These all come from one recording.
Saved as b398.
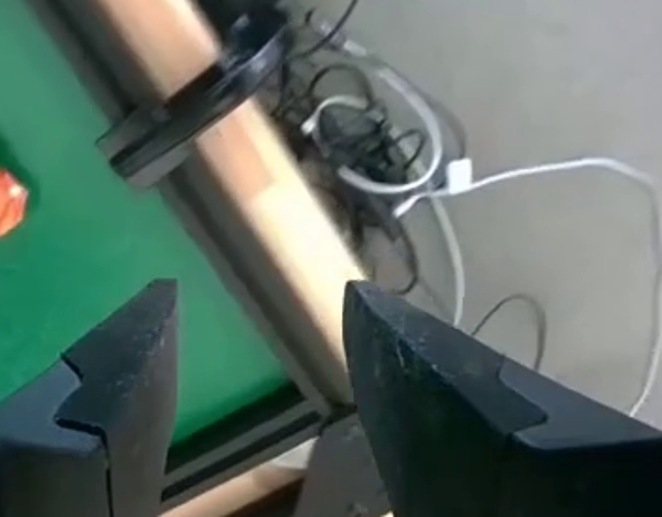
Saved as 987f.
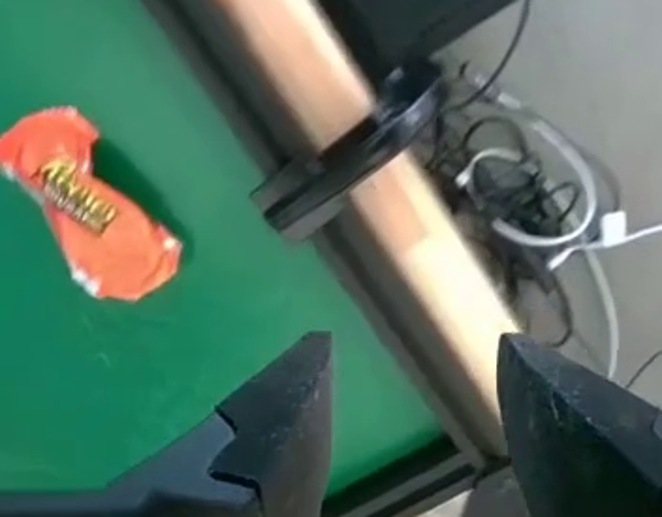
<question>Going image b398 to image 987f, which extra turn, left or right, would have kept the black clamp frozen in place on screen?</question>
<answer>Right.</answer>
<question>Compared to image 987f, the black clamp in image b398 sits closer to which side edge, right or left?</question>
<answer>Left.</answer>
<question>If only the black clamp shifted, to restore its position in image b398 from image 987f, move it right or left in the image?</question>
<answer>Left.</answer>
